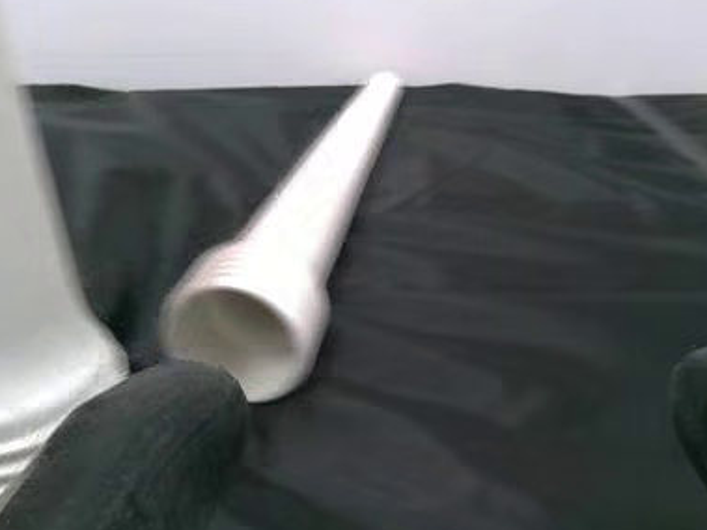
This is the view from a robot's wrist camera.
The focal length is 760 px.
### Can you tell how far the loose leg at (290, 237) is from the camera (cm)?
29.4 centimetres.

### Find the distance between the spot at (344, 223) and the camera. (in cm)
35.4 centimetres.

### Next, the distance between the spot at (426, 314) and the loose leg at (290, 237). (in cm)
6.3 centimetres.

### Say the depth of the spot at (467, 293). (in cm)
31.6 centimetres.

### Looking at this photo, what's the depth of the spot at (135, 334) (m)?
0.273 metres.

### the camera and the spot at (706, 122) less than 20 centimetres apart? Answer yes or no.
No.

